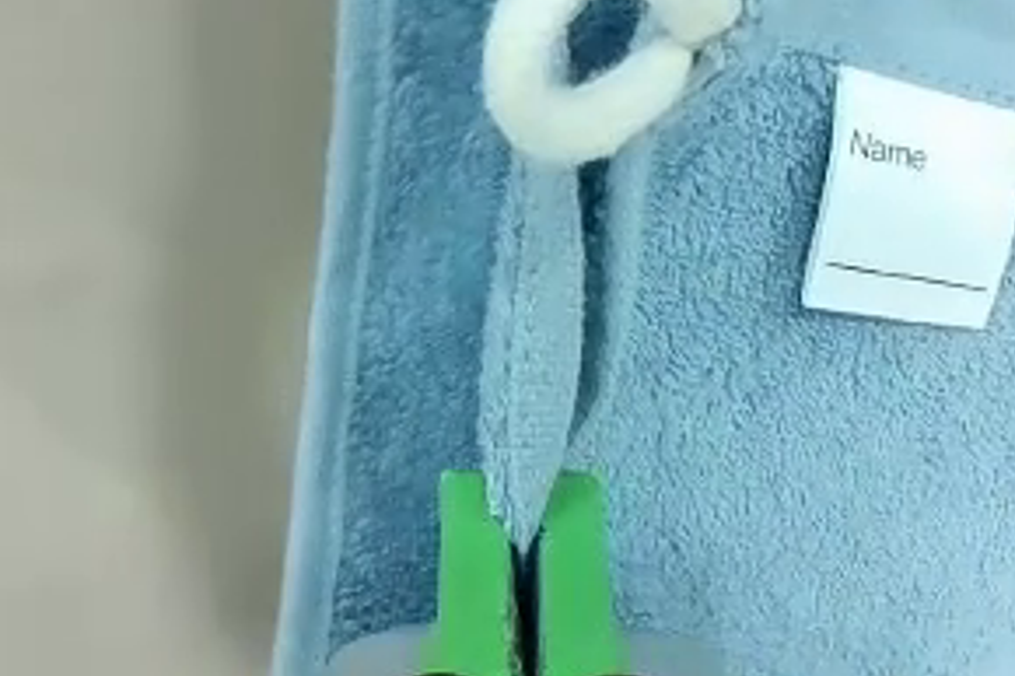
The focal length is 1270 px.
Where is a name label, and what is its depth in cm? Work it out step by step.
Pixel: (915, 197)
Opposite edges: (902, 319), (937, 91)
Span in pixels = √((937 - 902)² + (319 - 91)²) = 231 px
Physical span ≈ 3.1 cm
Depth = focal length × physical span / span in pixels = 1270 × 3.1 / 231 = 17.0 cm
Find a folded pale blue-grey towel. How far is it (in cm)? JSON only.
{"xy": [974, 506], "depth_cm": 17.4}
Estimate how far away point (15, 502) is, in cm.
19.9
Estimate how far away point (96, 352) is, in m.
0.190
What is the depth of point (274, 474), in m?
0.199
